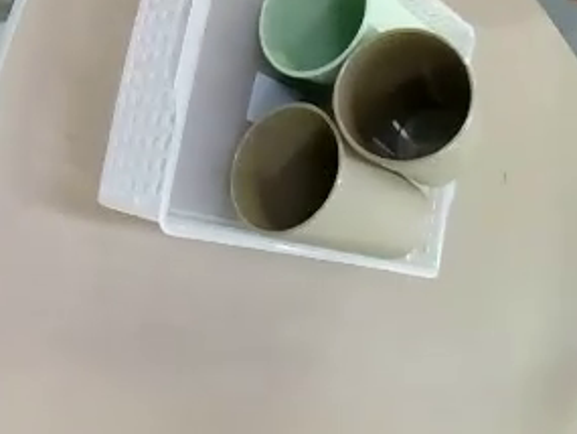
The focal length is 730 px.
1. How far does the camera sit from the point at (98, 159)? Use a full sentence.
The estimated depth of the point at (98, 159) from the camera is 45.0 centimeters.
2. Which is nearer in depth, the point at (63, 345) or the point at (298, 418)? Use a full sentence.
From the camera's viewpoint, the closer of the point at (63, 345) and the point at (298, 418) is the point at (63, 345).
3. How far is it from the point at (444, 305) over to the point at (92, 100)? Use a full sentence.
The 3D distance between the point at (444, 305) and the point at (92, 100) comes to 58.8 centimeters.
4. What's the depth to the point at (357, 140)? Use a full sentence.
The point at (357, 140) sits 46.0 centimeters from the camera.
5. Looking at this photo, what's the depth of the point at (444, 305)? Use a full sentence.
The distance between the lens and the point at (444, 305) is 90.3 centimeters.
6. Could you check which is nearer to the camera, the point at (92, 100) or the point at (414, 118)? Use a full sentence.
Of the point at (92, 100) and the point at (414, 118), the lower depth value goes to the point at (92, 100).
